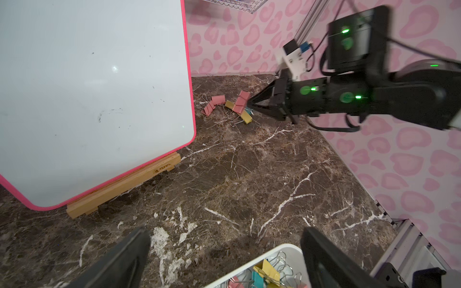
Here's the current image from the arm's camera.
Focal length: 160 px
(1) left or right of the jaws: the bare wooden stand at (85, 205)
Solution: left
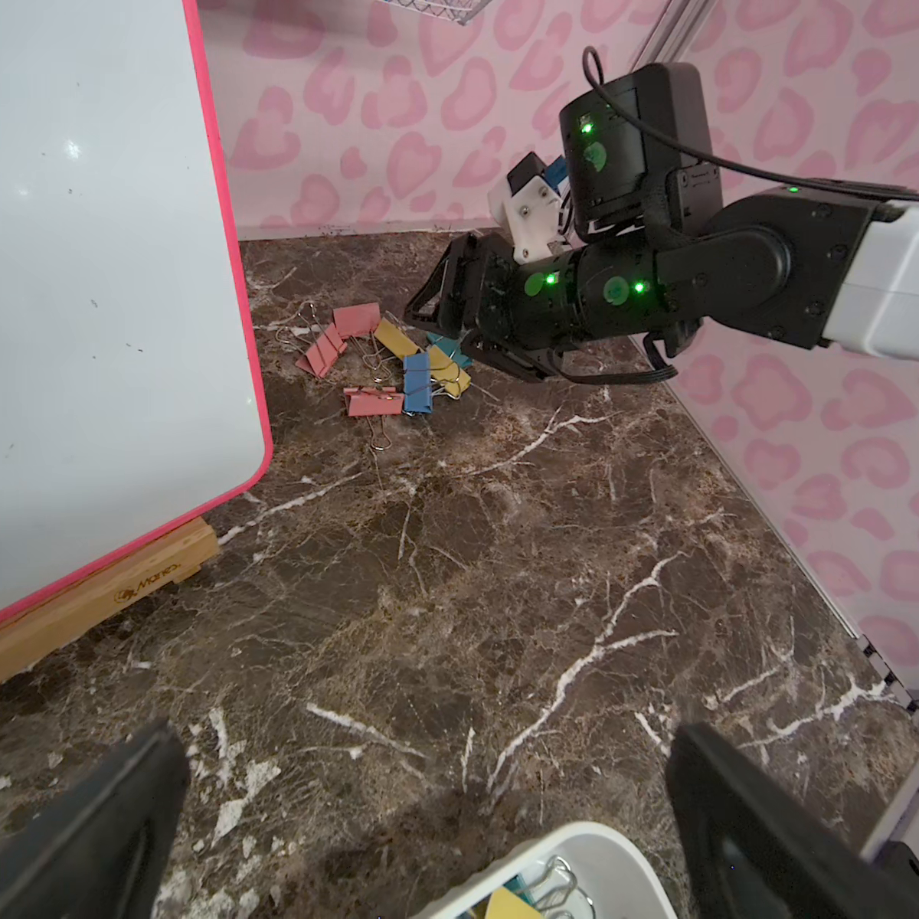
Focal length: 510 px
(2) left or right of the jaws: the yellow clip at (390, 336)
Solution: left
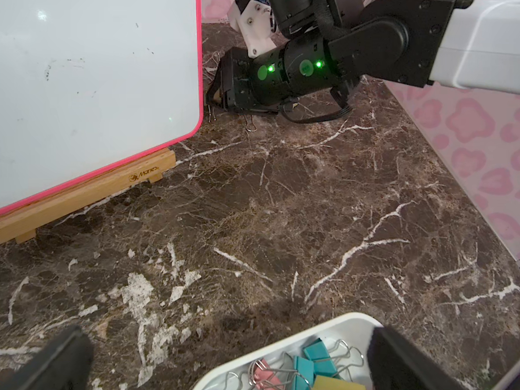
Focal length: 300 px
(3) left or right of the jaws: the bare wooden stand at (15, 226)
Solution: left
